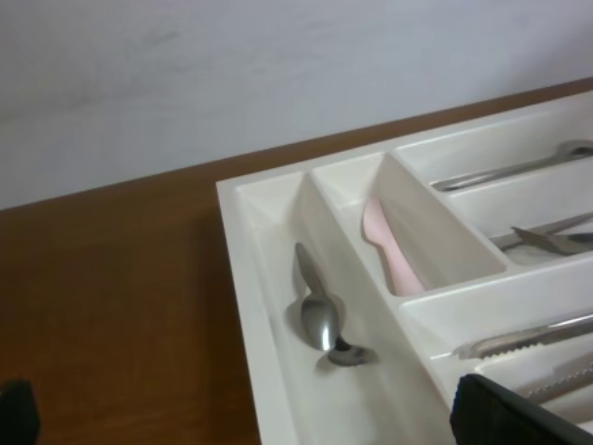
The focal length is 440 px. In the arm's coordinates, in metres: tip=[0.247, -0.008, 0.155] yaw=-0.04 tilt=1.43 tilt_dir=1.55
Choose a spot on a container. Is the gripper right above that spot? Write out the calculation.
Container: at (250, 312)
Where the gripper would land: below the picture
Error right in the picture ≈ -0.020 m
Error up in the picture ≈ 0.151 m
Picture right, in the arm's axes = (cos(yaw), sin(yaw)) = (cos(-0.04), sin(-0.04)) = (0.999, -0.040)
Picture up, in the arm's axes = (-sin(yaw), cos(yaw)) = (0.040, 0.999)
Move = error right · picture right + error up · picture up = -0.020 · (0.999, -0.040) + 0.151 · (0.040, 0.999) = (-0.014, 0.152) m
Goal = tip + move = (0.247, -0.008) + (-0.014, 0.152) = (0.233, 0.144) m
Distance to move = √((-0.014)² + 0.152²) = 0.153 m
Lined up (within 0.02 m)? 0.153 ≥ 0.02, so no
